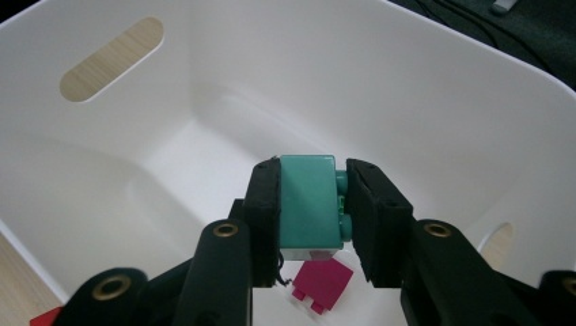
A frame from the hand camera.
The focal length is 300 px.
Q: Which is at a greater distance from the camera, the magenta block or the teal brick?
A: magenta block
Q: Width of the magenta block greater than 1.4 centimeters? True or false?
A: True.
Q: What's the 3D distance the magenta block at x=322, y=284 to the teal brick at x=310, y=207, in cm? Roughly is fine. Just the number.
A: 13
